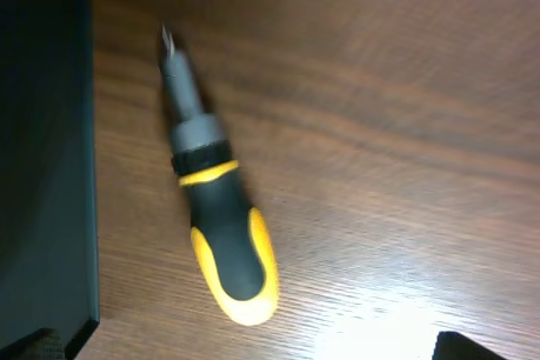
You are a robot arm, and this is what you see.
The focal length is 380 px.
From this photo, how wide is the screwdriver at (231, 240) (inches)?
0.9in.
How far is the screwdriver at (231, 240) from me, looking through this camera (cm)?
14.7cm.
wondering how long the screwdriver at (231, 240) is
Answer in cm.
12.7cm.
